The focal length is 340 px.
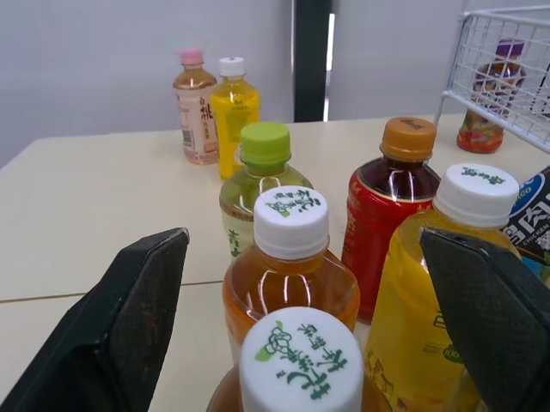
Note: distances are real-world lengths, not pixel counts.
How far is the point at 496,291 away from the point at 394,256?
0.099 meters

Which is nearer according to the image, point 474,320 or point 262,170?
point 474,320

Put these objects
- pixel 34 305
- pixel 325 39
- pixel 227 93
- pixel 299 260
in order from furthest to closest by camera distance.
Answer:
pixel 325 39
pixel 227 93
pixel 34 305
pixel 299 260

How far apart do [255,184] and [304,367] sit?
14.5cm

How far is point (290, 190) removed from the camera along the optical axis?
0.131 metres

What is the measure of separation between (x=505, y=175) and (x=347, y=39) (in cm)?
69.1

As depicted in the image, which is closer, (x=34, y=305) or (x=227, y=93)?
(x=34, y=305)

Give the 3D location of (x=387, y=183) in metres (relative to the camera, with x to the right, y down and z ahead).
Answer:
(0.067, -0.013, 0.207)

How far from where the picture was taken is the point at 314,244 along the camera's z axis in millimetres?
121

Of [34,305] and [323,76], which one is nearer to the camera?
[34,305]

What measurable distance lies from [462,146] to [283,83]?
0.407 meters

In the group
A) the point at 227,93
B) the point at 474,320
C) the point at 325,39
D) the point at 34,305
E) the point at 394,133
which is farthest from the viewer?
the point at 325,39

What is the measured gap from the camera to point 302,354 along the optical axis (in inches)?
2.71

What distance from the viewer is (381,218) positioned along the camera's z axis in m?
0.209

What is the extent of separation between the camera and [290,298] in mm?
129

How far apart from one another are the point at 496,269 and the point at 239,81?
371 millimetres

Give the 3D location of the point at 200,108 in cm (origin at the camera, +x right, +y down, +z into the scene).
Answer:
(-10.4, -13.1, 45.7)

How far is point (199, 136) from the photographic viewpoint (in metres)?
0.477

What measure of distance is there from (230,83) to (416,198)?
0.272m

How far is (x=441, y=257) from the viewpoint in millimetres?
90

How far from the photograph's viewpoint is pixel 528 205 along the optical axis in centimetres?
25.4

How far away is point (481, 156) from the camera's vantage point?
1.687 feet

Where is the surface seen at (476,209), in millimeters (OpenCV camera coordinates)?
(80, 2, 135)
